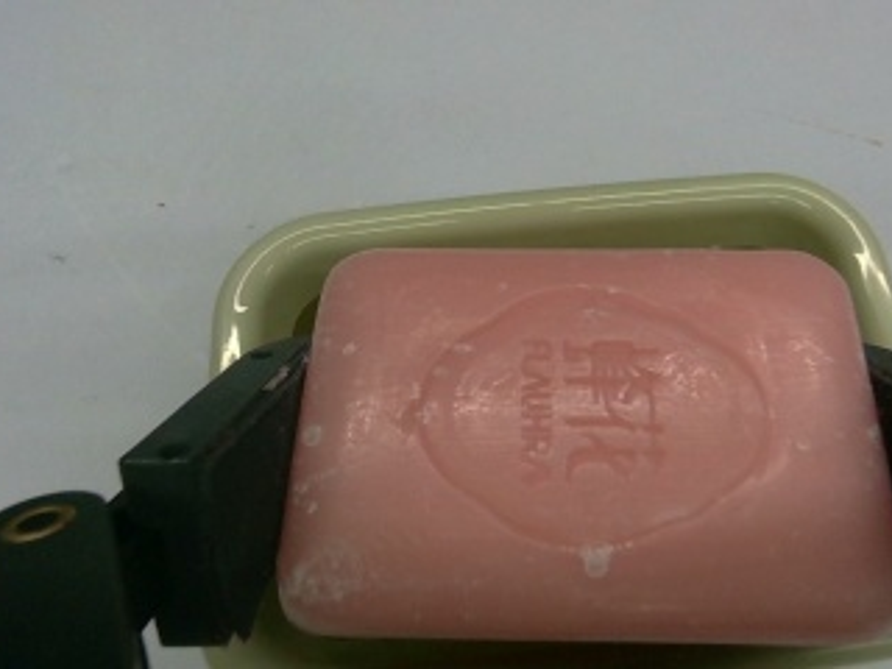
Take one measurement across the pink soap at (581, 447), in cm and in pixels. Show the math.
Real span ≈ 7.2 cm
Opposite edges: (296, 447), (879, 447)
Span in the image = 879 - 296 = 583 px
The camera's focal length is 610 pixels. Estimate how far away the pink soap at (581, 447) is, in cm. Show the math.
Distance = focal length × real span / span in the image = 610 × 7.2 / 583 = 7.5 cm
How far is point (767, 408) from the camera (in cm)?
7.3
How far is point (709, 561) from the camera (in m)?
0.068
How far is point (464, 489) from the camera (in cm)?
7.0
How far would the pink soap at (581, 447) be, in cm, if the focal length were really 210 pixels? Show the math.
Distance = focal length × real span / span in the image = 210 × 7.2 / 583 = 2.6 cm
